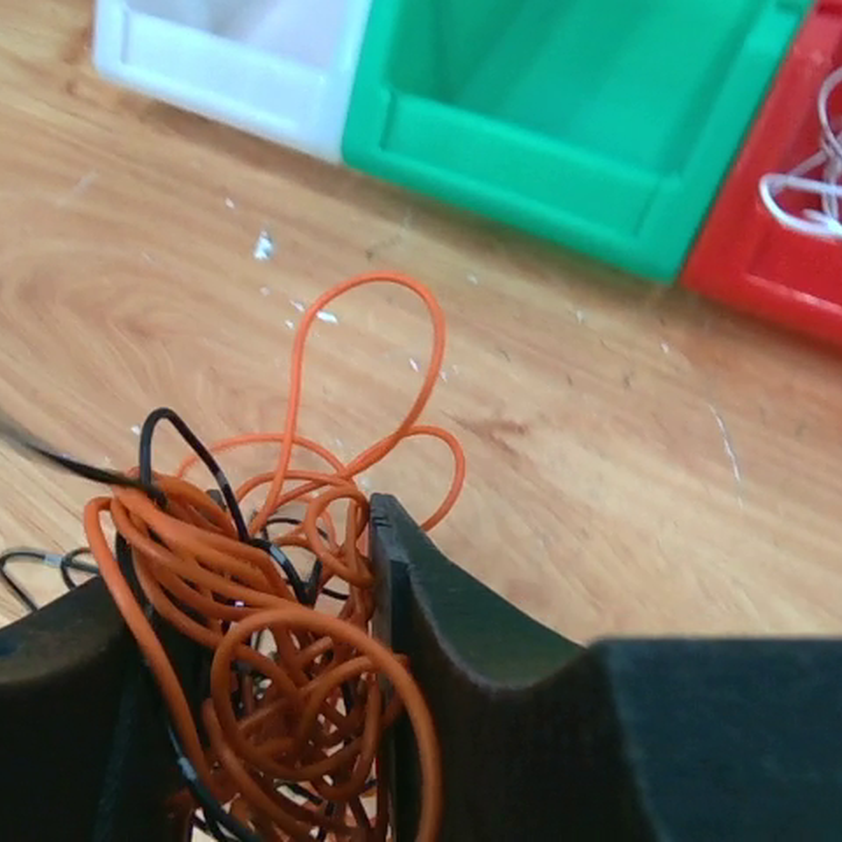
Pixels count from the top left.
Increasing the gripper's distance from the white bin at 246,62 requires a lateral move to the right.
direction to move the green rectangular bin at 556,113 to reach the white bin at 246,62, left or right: left
